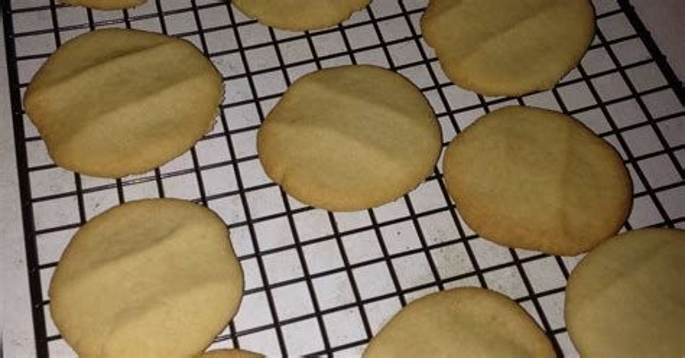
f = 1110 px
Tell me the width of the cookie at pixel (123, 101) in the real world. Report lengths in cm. ~7.3cm
